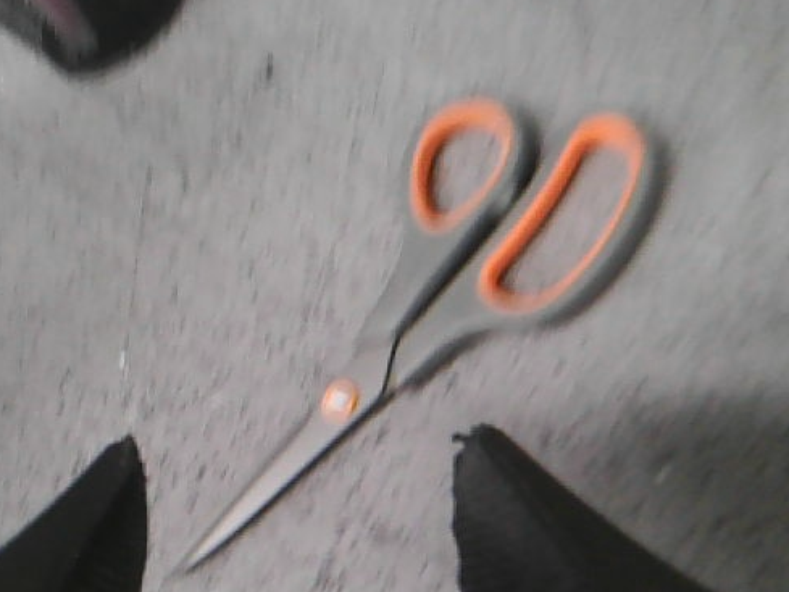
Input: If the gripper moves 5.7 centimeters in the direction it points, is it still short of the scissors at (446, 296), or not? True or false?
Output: true
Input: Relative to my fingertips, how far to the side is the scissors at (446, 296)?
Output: right 0.042 meters
